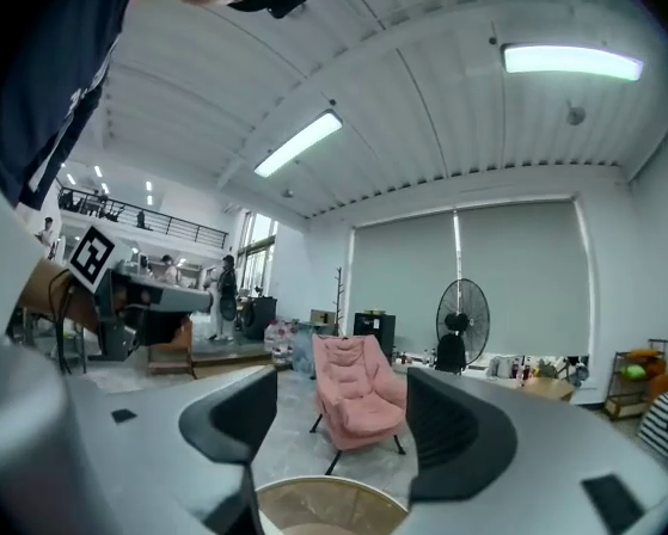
> what's the real distance pixel <290, 226> to pixel <203, 243>
Measure in m. Number only.
5.97
> Depth reading at pixel <324, 259>? Measure in m. Number only.
3.56
> Depth comparison between pixel <416, 163> and pixel <437, 254>: which is farther?
pixel <437, 254>
> How far is pixel <491, 371> away from pixel <374, 366>? Measure in m. Number only.
1.56
> Does pixel <203, 243> or pixel <491, 371> sit farther from the camera?
pixel <203, 243>
> What's the depth to pixel <374, 366>? Measure in m. Number only.
1.45
